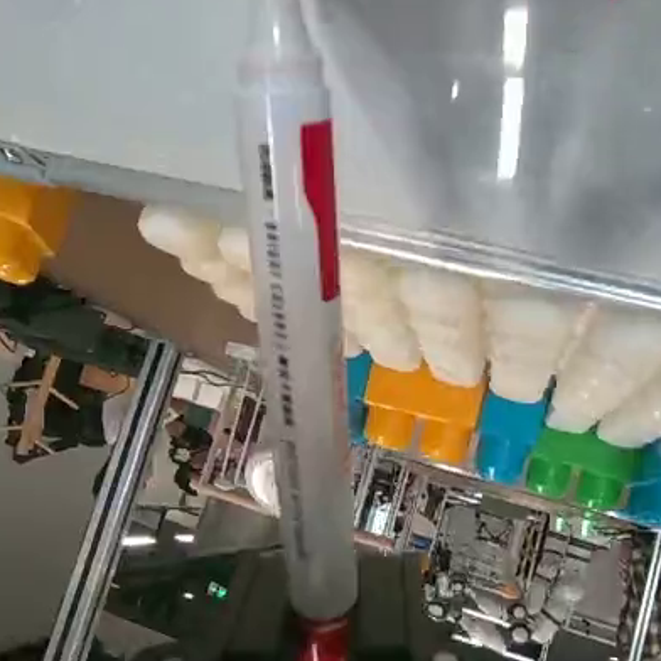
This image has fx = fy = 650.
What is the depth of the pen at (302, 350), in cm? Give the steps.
True size ≈ 1.3 cm
Edges: (261, 353), (340, 348)
Size in pixels = √((340 - 261)² + (353 - 348)²) = 79 px
Depth = focal length · true size / size in pixels = 650 · 1.3 / 79 = 10.7 cm
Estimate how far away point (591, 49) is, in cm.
10.0
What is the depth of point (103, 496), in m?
0.865
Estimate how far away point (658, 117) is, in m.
0.110
